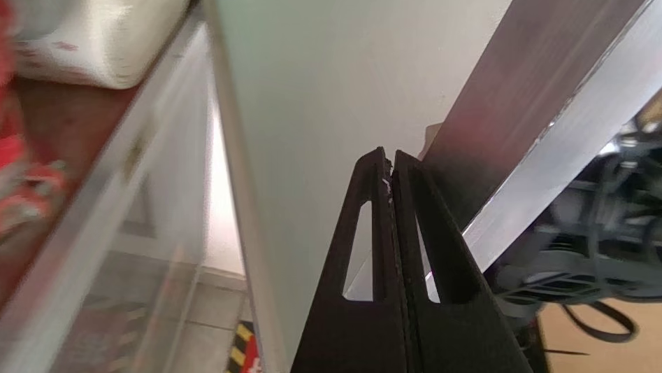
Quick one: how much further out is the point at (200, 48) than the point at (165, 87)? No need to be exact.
My estimate is 12 cm.
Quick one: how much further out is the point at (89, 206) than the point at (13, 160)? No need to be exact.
My estimate is 6 cm.
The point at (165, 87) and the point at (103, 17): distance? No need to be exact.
Just about 14 cm.
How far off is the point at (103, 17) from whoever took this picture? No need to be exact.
Its depth is about 44 cm.
